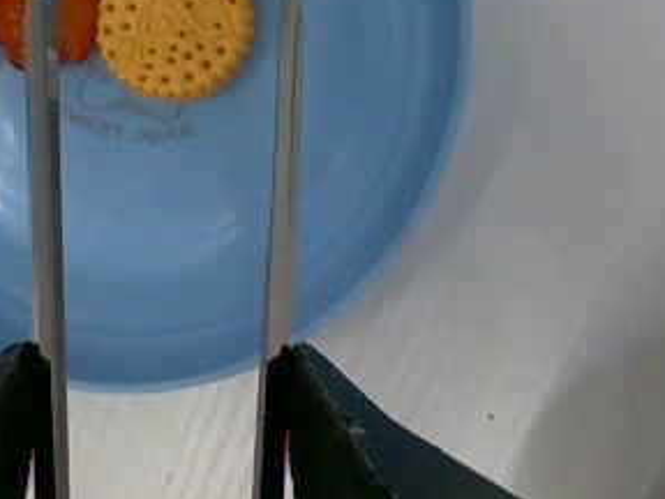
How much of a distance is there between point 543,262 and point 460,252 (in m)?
0.023

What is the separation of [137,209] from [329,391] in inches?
6.61

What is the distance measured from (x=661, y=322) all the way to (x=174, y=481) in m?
0.152

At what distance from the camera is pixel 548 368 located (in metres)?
0.278

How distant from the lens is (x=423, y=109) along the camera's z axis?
0.861ft

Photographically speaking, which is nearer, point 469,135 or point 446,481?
point 446,481

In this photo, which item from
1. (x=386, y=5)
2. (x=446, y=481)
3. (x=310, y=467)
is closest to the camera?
(x=446, y=481)

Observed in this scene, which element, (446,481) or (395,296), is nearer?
(446,481)

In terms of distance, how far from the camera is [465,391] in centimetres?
27.9

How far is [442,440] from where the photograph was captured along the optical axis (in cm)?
28.0

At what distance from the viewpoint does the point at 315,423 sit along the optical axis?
0.398 feet

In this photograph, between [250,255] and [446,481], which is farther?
[250,255]

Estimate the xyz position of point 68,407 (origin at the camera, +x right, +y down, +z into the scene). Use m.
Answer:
(-0.085, 0.051, 0.284)

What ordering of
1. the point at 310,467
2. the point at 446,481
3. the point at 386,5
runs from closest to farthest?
the point at 446,481 → the point at 310,467 → the point at 386,5

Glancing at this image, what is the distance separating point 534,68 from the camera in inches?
10.73

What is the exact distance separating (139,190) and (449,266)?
96 mm

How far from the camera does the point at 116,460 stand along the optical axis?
0.932ft

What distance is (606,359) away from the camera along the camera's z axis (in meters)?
0.277

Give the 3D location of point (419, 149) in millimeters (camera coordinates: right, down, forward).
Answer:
(23, -28, 261)

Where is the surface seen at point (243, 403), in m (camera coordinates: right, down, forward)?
(-0.028, 0.048, 0.282)

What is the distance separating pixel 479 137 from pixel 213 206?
81 mm

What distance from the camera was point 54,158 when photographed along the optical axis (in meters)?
0.274

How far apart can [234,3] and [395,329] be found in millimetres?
108
